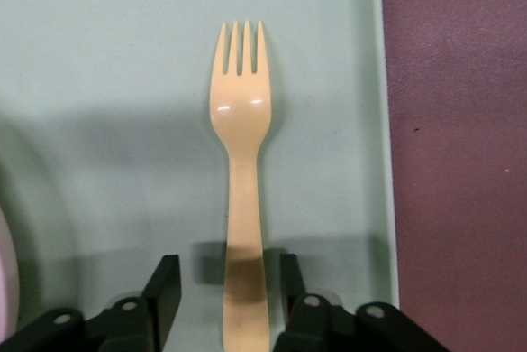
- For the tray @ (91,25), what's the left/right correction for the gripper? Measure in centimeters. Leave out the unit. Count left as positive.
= 6.1
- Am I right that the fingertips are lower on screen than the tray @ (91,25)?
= yes
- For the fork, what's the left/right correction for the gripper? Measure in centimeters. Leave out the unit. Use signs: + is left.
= -0.5
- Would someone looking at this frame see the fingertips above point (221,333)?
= yes
